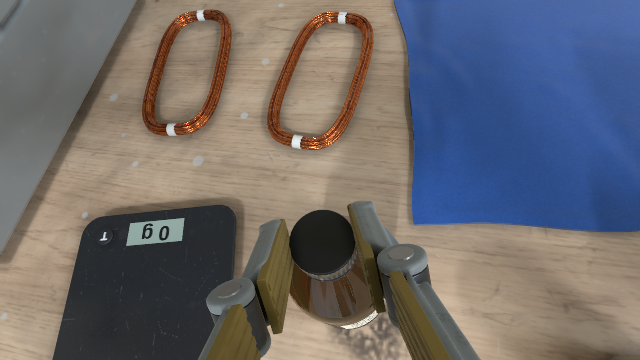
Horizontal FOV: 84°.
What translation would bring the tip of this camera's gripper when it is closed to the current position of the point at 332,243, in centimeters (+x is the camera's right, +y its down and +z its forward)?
(0.6, -0.1, 0.9)

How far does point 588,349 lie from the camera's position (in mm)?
288

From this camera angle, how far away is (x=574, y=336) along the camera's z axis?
293mm

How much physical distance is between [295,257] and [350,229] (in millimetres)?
31

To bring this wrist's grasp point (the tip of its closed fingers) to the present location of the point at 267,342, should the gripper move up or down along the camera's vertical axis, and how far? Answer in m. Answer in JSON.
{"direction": "down", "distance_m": 0.027}

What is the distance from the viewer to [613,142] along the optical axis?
1.151 feet

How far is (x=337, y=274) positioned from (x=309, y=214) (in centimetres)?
3.4

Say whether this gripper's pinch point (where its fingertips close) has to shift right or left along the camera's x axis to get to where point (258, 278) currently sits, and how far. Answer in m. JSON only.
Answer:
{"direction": "left", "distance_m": 0.023}

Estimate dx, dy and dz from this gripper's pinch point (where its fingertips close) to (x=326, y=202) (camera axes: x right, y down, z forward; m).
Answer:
(0.006, -0.009, 0.203)

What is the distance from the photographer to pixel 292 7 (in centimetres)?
50.0

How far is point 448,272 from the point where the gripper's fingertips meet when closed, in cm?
20.3

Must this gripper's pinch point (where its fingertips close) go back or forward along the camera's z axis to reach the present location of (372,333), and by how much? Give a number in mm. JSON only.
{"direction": "forward", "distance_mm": 146}

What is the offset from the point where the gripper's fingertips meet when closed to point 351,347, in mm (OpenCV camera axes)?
(27, 114, 143)

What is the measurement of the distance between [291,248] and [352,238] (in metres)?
0.03

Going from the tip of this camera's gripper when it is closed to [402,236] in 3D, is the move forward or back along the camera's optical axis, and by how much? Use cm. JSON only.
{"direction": "forward", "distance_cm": 17.7}

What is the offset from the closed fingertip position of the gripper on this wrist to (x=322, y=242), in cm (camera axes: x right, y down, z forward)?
(0.1, -0.1, 1.0)

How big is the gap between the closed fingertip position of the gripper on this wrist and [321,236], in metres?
0.01

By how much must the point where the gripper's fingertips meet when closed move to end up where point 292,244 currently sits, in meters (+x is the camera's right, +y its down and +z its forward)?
(-0.014, 0.000, 0.012)

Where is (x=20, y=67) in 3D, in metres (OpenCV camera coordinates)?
(-0.318, -0.119, 0.380)

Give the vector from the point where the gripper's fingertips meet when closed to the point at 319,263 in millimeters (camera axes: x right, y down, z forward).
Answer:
(-1, 9, 6)
